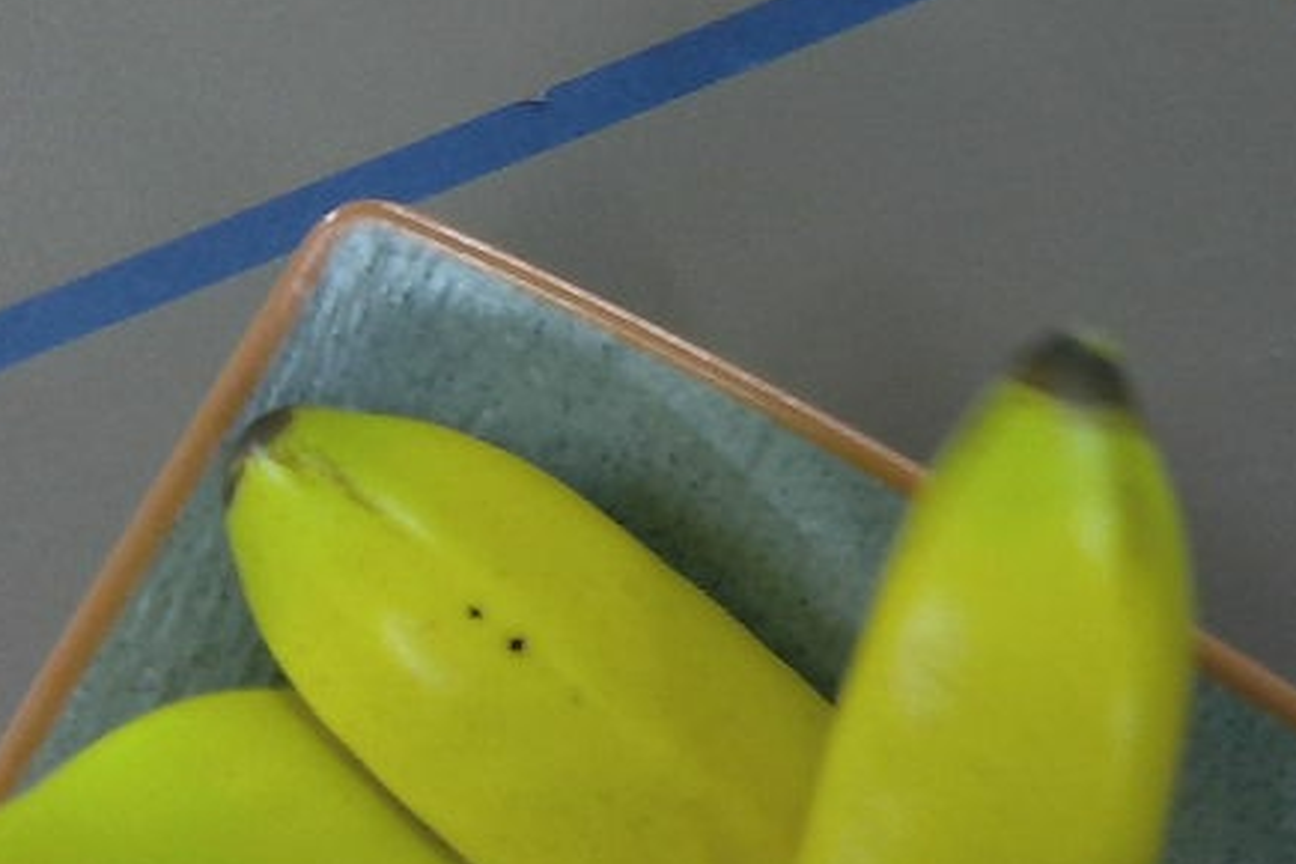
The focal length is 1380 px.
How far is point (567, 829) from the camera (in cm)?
15.5
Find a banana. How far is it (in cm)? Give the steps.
Position in the image: (990, 811)
Endpoints: (865, 630), (1186, 710)
Apparent size = √((1186 - 865)² + (710 - 630)²) = 331 px
Actual size ≈ 3.3 cm
Distance from the camera = focal length · actual size / apparent size = 1380 · 3.3 / 331 = 13.8 cm
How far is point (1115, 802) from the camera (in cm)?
13.3
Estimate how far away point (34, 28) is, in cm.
25.0
